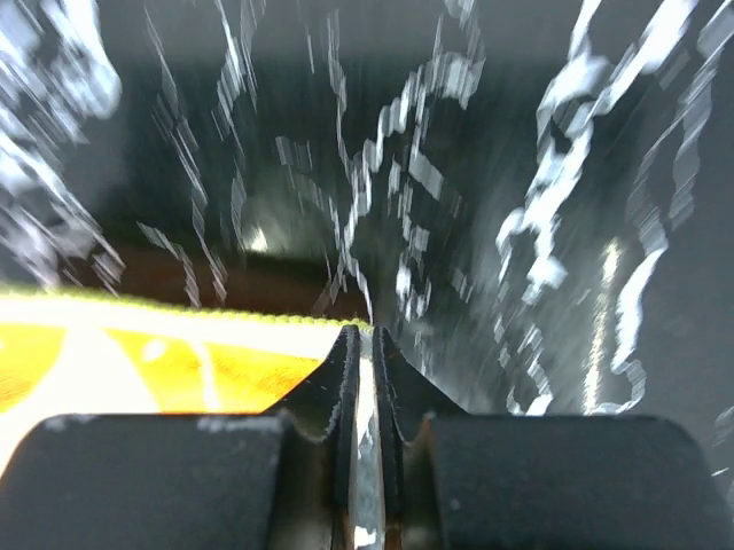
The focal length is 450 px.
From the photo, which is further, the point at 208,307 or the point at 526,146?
the point at 208,307

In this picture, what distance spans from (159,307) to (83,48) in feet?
0.362

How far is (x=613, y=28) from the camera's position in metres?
0.161

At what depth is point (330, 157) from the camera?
18.0 centimetres

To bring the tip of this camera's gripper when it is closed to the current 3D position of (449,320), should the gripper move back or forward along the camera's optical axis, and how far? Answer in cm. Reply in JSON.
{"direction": "forward", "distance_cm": 4.2}

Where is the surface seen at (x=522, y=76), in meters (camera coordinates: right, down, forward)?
(0.057, -0.077, 0.167)

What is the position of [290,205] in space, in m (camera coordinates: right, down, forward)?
(-0.034, -0.031, 0.186)

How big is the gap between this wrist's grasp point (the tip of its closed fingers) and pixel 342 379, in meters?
0.050

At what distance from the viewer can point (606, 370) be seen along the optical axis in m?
0.190

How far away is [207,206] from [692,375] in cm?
21.7

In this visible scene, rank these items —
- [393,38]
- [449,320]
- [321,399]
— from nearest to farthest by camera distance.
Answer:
[321,399], [393,38], [449,320]

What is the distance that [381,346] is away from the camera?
0.124 meters

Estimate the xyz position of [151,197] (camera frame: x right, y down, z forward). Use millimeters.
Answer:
(-94, -35, 191)

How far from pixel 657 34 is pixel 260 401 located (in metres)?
0.209

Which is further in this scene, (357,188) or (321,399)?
(357,188)

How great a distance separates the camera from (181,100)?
18.0 cm

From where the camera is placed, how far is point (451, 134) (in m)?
0.174

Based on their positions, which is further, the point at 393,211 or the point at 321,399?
the point at 393,211

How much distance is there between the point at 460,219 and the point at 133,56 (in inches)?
5.77

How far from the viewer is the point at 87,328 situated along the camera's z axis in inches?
7.89

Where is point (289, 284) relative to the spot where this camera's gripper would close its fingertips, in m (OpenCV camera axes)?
(-0.034, -0.017, 0.045)

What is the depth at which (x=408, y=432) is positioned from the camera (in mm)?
68

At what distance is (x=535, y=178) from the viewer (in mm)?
175

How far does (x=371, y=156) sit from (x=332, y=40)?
0.046 meters

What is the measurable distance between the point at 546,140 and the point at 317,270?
0.345 feet

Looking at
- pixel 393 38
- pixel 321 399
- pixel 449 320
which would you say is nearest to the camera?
pixel 321 399

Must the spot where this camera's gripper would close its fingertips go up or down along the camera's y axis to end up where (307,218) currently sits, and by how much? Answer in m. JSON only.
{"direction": "up", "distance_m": 0.045}
